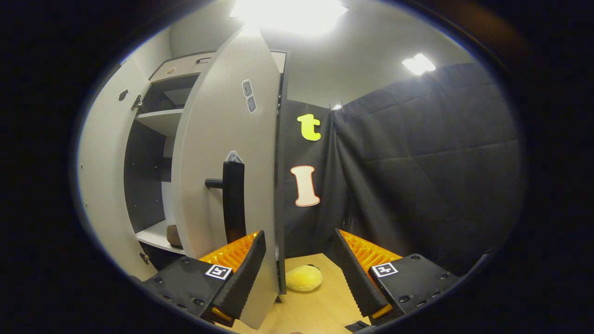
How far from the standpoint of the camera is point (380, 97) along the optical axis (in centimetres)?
86.7

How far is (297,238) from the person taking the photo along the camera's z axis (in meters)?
0.996

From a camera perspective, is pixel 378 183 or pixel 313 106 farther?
pixel 313 106

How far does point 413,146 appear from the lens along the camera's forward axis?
2.211 feet

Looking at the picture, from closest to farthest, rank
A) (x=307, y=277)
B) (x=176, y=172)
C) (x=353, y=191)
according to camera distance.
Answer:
(x=176, y=172)
(x=307, y=277)
(x=353, y=191)

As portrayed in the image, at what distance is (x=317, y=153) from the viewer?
3.895 feet

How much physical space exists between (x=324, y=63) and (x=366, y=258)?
1.558 m

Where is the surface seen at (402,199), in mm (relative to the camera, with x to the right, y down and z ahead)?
(637, 201, 731)

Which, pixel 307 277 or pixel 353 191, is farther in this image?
pixel 353 191

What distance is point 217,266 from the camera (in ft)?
0.220

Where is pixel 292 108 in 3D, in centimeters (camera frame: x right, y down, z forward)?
(-5.1, -62.1, 120.1)

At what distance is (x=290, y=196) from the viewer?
1016mm

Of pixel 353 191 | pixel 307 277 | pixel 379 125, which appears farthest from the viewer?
pixel 353 191

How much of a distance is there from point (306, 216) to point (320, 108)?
112.2 cm

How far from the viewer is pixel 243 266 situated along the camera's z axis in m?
0.081

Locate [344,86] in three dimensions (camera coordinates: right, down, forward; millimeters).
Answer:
(444, -909, 1154)

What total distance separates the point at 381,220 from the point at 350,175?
47.0 cm

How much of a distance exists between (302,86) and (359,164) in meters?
0.945

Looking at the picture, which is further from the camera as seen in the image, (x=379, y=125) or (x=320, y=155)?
(x=320, y=155)

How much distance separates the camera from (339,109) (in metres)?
1.279

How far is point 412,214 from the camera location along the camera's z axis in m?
0.650

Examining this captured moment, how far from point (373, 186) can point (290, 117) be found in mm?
892

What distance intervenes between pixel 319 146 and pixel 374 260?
118.0cm
